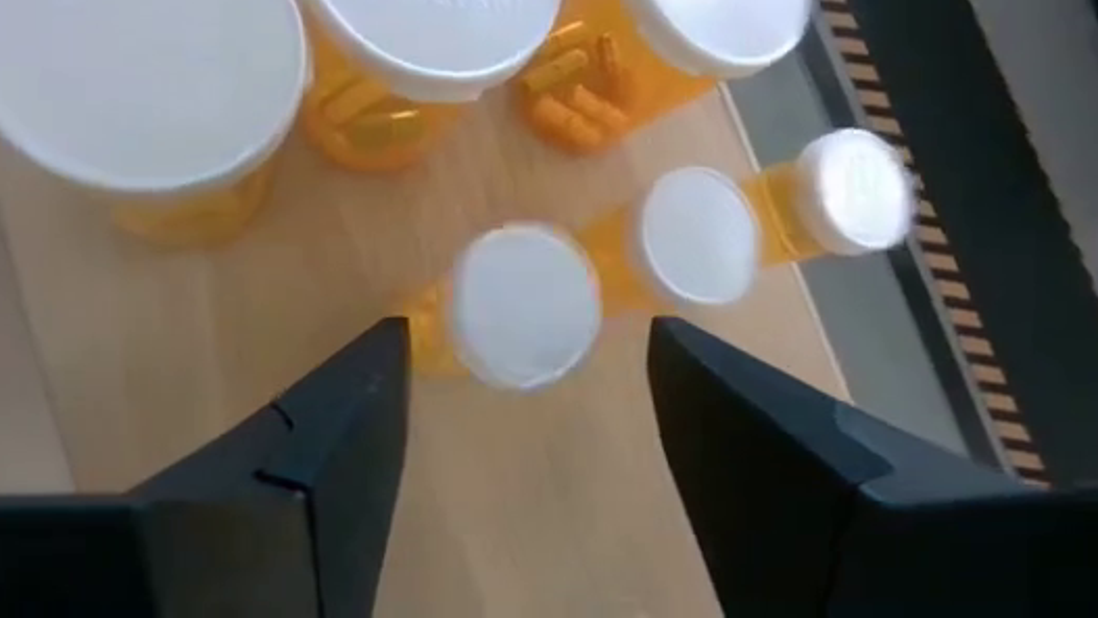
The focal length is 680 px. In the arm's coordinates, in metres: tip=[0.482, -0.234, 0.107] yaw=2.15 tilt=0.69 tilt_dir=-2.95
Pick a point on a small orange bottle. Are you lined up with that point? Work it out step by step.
Small orange bottle: at (524, 301)
Where the gripper would land if lowered straight down: (550, 364)
Offset right in the picture ≈ -0.006 m
Offset up in the picture ≈ 0.010 m
Picture right, in the arm's axes = (cos(yaw), sin(yaw)) = (cos(2.15), sin(2.15)) = (-0.547, 0.837)
Picture up, in the arm's axes = (-sin(yaw), cos(yaw)) = (-0.837, -0.547)
Move = offset right · picture right + offset up · picture up = -0.006 · (-0.547, 0.837) + 0.010 · (-0.837, -0.547) = (-0.005, -0.010) m
Goal = tip + move = (0.482, -0.234) + (-0.005, -0.010) = (0.477, -0.244) m
Distance to move = √((-0.005)² + (-0.010)²) = 0.011 m
Lined up (within 0.02 m)? 0.011 < 0.02, so yes
